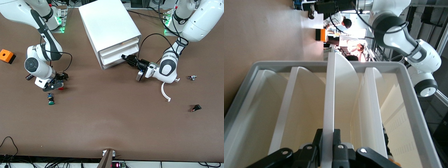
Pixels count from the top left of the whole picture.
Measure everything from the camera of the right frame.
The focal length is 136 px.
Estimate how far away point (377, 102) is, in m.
0.200
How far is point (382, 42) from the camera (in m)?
0.480
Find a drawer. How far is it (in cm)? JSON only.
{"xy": [329, 104], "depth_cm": 16.8}
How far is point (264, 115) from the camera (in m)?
0.253
